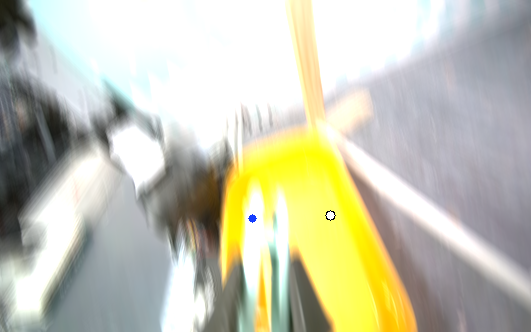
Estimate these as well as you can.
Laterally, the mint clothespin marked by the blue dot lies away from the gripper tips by five millimetres left.
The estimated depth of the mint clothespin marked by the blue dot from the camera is ninety-two millimetres.
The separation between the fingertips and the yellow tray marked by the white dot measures one hundred ninety-one millimetres.
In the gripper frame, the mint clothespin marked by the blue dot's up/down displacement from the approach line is twenty-three millimetres up.
